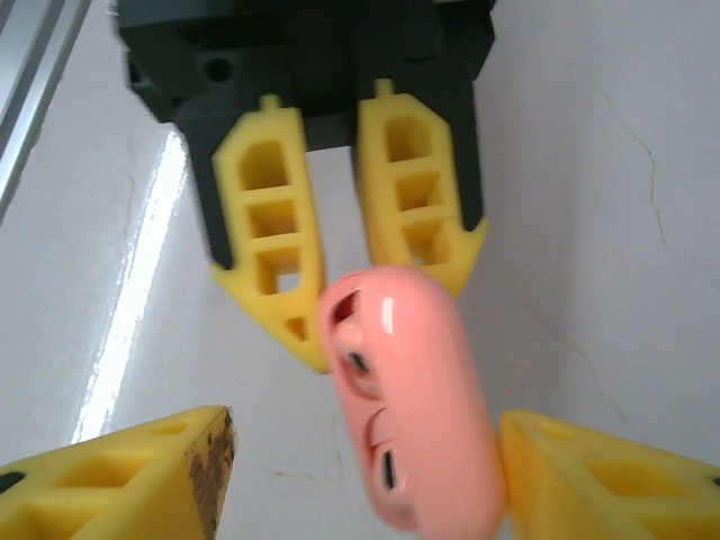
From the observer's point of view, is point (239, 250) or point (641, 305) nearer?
point (239, 250)

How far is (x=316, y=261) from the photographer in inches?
4.01

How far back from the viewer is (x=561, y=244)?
29.4cm

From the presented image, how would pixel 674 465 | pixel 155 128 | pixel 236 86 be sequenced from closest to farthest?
pixel 674 465 < pixel 236 86 < pixel 155 128

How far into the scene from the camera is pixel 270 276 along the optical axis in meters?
0.109

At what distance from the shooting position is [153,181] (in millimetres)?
276

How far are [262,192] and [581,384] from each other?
255 mm

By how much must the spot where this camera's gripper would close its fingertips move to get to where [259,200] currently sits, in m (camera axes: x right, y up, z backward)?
(-0.024, 0.050, -0.007)

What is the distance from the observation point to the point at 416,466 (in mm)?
80

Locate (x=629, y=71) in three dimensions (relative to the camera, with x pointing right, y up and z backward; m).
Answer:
(0.206, 0.149, -0.330)

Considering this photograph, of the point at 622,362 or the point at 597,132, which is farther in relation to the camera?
the point at 597,132

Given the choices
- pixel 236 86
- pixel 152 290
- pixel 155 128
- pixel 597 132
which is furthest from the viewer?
pixel 597 132

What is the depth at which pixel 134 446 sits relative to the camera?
7.2cm

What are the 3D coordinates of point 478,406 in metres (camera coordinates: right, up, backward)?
(0.022, -0.025, -0.079)

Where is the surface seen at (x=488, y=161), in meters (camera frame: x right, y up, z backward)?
(0.091, 0.073, -0.302)

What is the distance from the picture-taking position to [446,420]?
0.076 m

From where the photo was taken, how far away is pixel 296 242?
102 mm

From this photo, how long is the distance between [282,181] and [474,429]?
0.072 metres

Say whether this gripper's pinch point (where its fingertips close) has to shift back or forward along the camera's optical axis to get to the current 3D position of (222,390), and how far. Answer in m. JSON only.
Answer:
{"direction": "forward", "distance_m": 0.160}

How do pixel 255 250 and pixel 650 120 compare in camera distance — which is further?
pixel 650 120

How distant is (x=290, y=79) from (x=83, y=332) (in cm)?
22.3

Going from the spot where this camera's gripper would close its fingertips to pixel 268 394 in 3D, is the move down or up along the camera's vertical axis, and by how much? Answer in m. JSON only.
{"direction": "down", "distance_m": 0.039}

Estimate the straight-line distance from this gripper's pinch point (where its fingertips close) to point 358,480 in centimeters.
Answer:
17.9

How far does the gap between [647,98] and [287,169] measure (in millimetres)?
340

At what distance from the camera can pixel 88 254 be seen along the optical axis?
0.263 meters

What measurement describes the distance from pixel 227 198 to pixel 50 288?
219 millimetres
